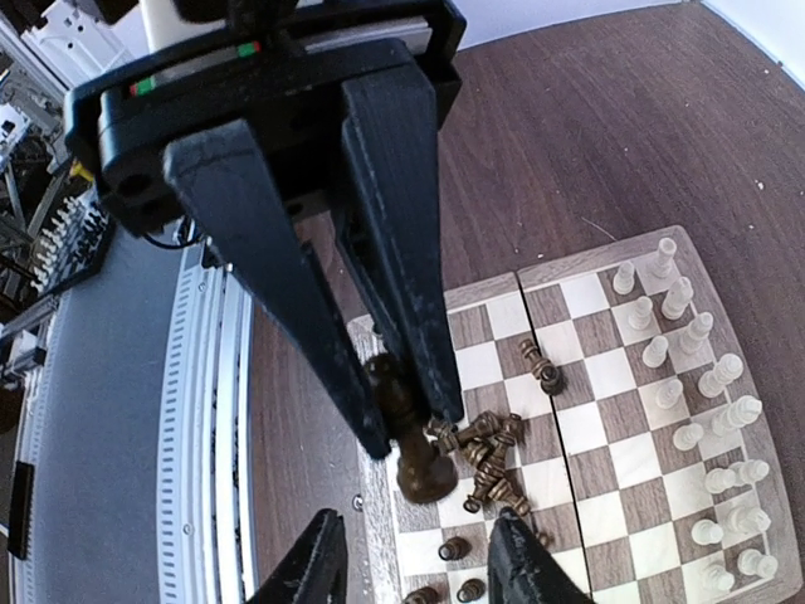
Question: how much further forward from the fingertips to the square wooden chessboard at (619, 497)
(in millimeters) Roughly is fine. Answer in a sentence.
Answer: Projected onto the approach axis, the distance from the fingertips to the square wooden chessboard comes to 94 mm.

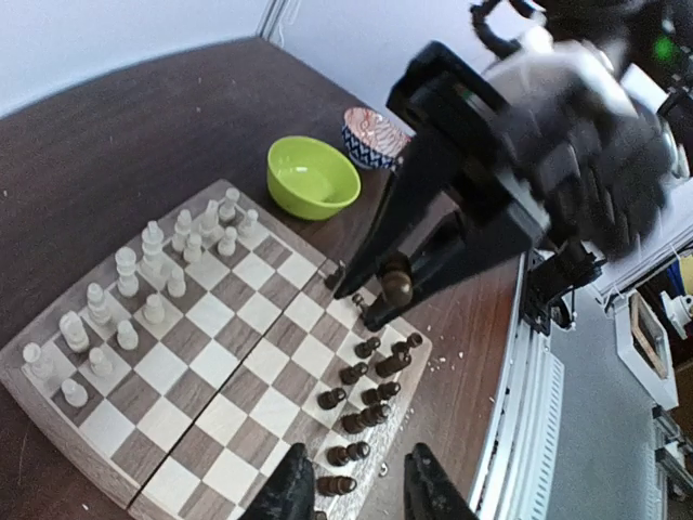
Question: how much further forward from the fingertips to the dark pawn at (328, 400)
(in millimeters) Roughly is fine. Answer in a sentence.
Answer: Projected onto the approach axis, the distance from the fingertips to the dark pawn at (328, 400) comes to 142 mm.

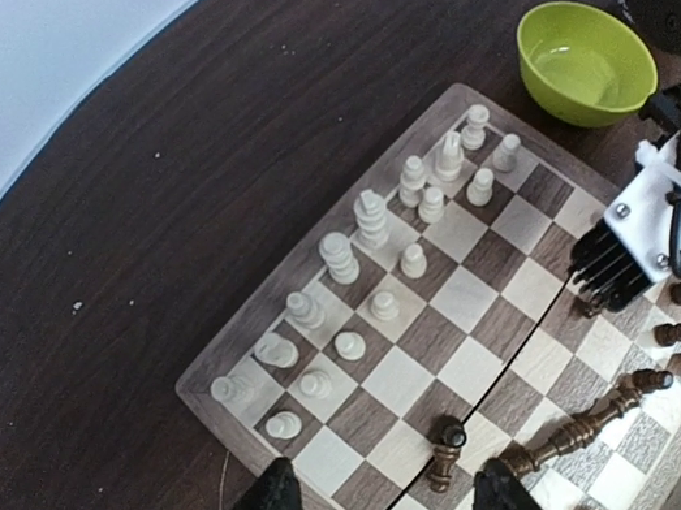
Question: how much further forward from the fingertips to the square wooden chessboard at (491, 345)
(in millimeters) Roughly is fine. Answer in a sentence.
Answer: Projected onto the approach axis, the distance from the fingertips to the square wooden chessboard comes to 137 mm.

